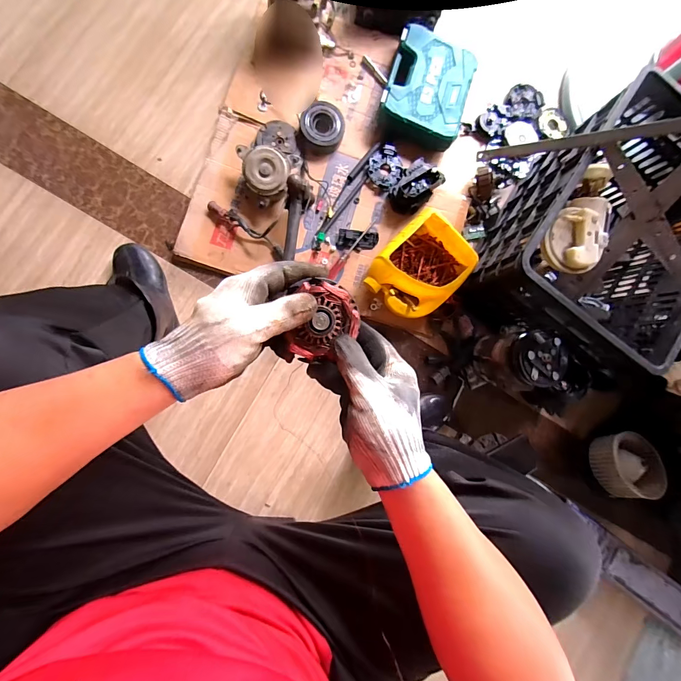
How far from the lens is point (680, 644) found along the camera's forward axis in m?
0.936

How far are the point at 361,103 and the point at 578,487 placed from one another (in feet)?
3.818

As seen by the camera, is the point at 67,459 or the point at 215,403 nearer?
the point at 67,459

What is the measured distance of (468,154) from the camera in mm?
860

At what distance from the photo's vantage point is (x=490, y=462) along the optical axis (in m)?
0.480

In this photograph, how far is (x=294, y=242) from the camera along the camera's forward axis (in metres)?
0.733

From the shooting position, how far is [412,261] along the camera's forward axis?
78.8 centimetres

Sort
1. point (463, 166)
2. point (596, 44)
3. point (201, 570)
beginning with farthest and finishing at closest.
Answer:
point (596, 44) → point (463, 166) → point (201, 570)

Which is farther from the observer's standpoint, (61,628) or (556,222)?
(556,222)

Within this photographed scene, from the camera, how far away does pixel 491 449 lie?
0.695 metres

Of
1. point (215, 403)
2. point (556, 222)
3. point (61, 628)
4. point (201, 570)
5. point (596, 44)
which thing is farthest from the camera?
point (596, 44)

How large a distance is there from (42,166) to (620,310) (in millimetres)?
1359

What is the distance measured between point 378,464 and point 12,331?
344 millimetres

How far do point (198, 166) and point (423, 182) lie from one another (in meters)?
0.527

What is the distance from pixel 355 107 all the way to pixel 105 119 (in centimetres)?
59.3

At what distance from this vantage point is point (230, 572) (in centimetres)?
36.1

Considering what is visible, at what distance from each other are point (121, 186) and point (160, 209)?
0.100m

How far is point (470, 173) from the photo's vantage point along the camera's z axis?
33.48 inches

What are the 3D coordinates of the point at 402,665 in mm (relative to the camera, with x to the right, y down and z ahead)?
(68, 361, 368)

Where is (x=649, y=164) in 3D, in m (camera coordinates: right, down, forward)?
(0.702, -0.399, 0.752)

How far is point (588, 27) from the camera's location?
3.126ft

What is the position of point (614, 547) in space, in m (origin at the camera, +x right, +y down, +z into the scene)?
(0.641, 0.484, 0.775)

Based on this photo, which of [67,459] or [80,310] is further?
[80,310]
